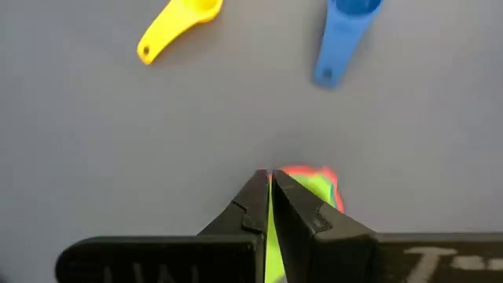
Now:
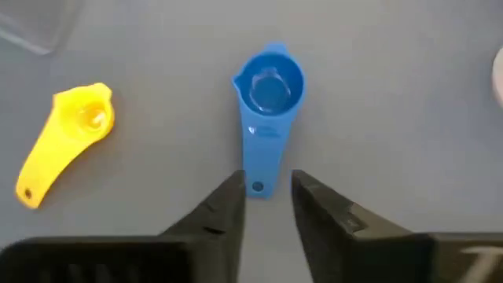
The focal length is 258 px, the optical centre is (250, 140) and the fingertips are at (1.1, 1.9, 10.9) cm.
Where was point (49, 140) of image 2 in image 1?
[171, 8]
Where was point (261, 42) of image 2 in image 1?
out of view
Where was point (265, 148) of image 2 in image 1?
[341, 41]
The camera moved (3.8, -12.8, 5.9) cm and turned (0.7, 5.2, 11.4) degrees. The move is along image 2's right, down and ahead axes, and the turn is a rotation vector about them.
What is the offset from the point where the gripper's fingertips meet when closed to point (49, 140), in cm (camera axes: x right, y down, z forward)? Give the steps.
Same point in image 1: (171, 8)
Lens distortion: small
Without the rotation = (171, 8) rotated by (-0.7, -5.2, -11.4) degrees = (120, 28)
Disparity in y = 28 - 140 = -112 px
Pixels from centre = 28 - 140 = -112 px
Depth = (focal length * move down - pixels from centre * move ahead) / disparity = (258 * (-12.8) - (-112) * 5.9) / (-112) = (-3302.4 - (-660.8)) / (-112) = -2641.6 / (-112) = 23.6 cm
Right of the camera ~ -18.7 cm
Down from the camera ~ 0.0 cm
From the fingertips = (right, down, depth) - fingertips = (-18.7, 0.0, 23.6) - (1.1, 1.9, 10.9) = (-19.8, -1.9, 12.7) cm
Between the fingers? no
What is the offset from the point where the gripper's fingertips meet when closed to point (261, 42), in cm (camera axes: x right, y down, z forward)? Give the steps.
Same point in image 1: out of view, so can't triangulate
Depth by eye ~ 26.7 cm
Right of the camera = (x - centre x) * depth / focal length = (261 - 250) * 26.7 / 258 = 1.1 cm
Down from the camera = (y - centre y) * depth / focal length = (42 - 140) * 26.7 / 258 = -10.1 cm
From the fingertips = (right, down, depth) - fingertips = (1.1, -10.1, 26.7) - (1.1, 1.9, 10.9) = (0.0, -12.0, 15.8) cm
Between the fingers? no
